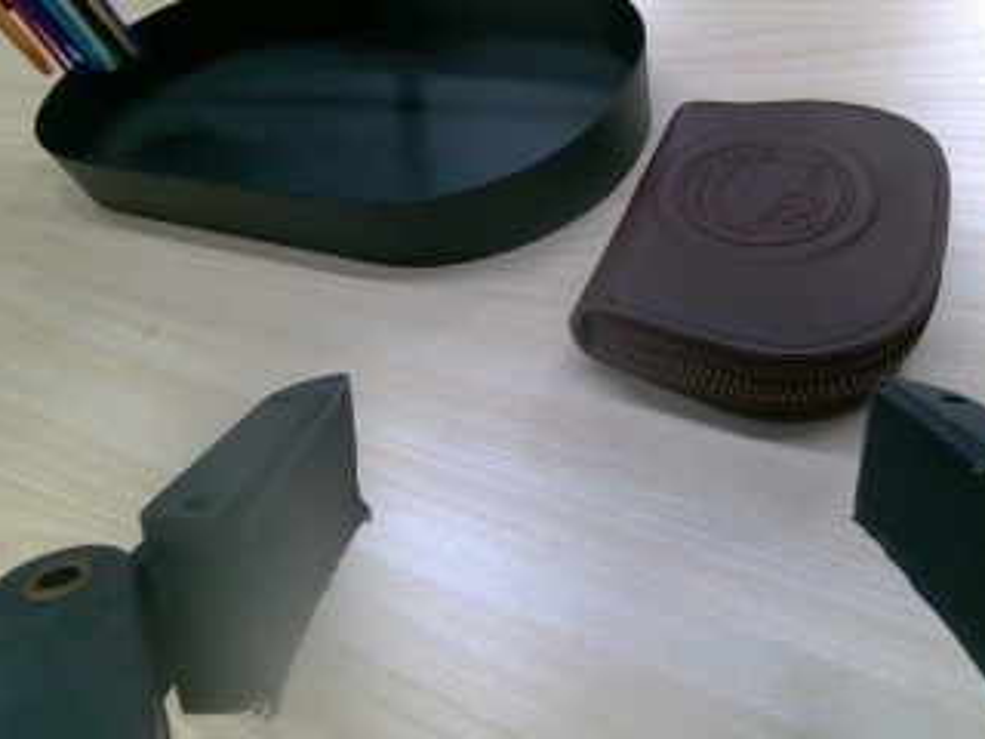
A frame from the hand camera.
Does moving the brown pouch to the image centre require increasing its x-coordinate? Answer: no
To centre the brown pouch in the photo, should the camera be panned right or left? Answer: right
